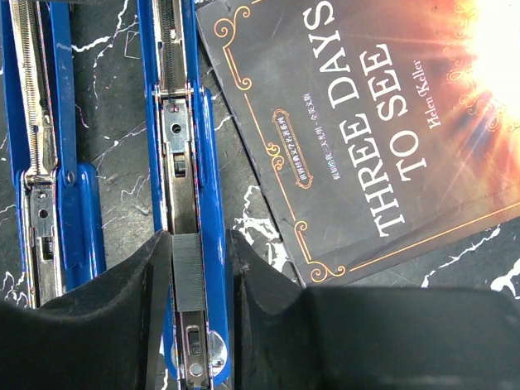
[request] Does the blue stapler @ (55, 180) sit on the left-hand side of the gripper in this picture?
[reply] Yes
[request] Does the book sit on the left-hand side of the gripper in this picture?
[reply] No
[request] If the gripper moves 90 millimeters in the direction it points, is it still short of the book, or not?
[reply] No
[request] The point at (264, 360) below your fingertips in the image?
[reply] Yes
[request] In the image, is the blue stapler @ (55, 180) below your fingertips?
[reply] No
